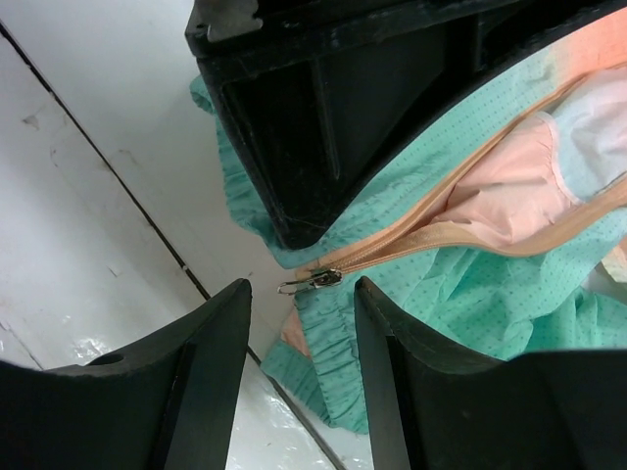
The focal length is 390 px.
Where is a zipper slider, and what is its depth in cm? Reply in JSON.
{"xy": [329, 278], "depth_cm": 15.6}
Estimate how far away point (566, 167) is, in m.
0.323
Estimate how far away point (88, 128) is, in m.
0.227
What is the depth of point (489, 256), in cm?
28.5
